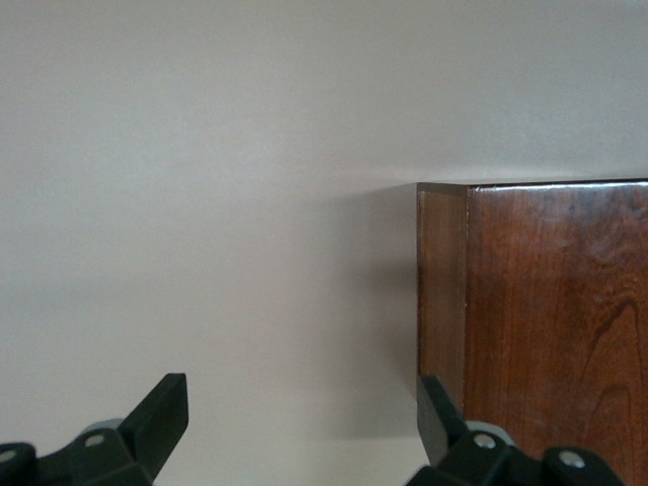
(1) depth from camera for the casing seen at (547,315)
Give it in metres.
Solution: 0.379
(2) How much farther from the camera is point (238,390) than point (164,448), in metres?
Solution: 0.493
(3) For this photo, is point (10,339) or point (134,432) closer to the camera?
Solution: point (134,432)
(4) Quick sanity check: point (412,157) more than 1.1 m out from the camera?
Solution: nope
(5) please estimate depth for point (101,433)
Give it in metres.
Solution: 0.110
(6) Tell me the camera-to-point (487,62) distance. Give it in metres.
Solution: 0.540
